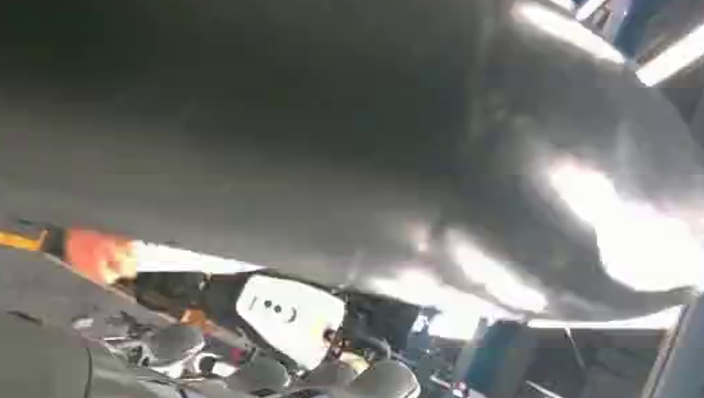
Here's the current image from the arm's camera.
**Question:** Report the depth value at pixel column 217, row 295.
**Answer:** 2.14 m

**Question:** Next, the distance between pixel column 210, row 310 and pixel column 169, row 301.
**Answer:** 0.16 m

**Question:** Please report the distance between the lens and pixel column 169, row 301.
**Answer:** 2.13 m

